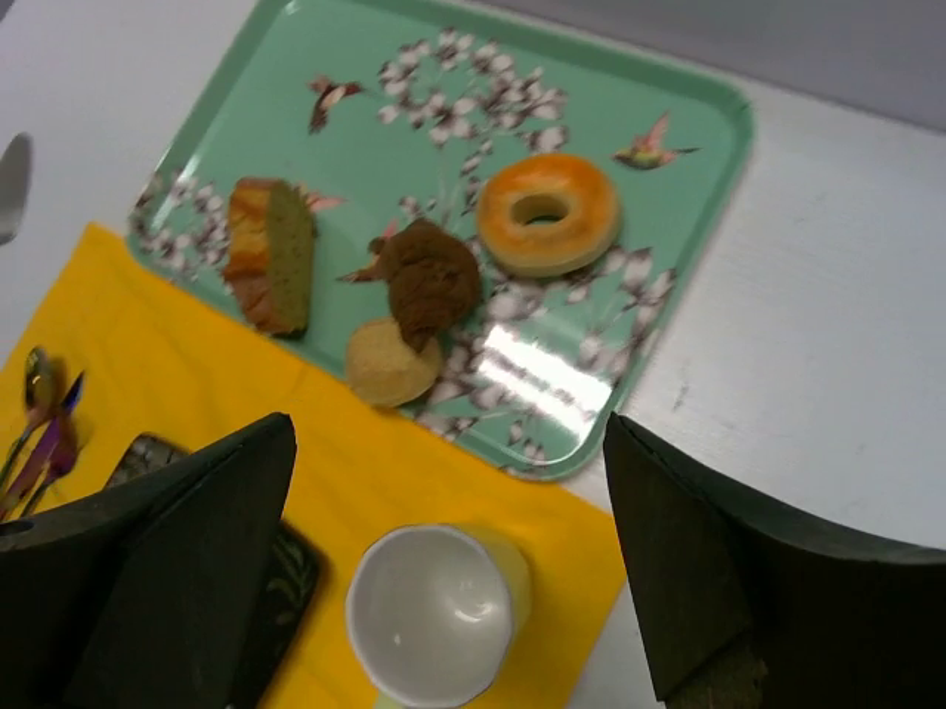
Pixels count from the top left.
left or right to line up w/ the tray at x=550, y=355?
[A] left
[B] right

B

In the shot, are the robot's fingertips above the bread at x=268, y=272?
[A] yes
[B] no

B

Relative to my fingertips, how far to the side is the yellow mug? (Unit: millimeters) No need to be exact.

13 mm left

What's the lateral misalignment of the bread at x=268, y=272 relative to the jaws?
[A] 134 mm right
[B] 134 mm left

B

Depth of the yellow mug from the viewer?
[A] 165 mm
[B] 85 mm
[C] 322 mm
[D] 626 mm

C

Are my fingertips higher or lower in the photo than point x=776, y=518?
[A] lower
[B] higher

B

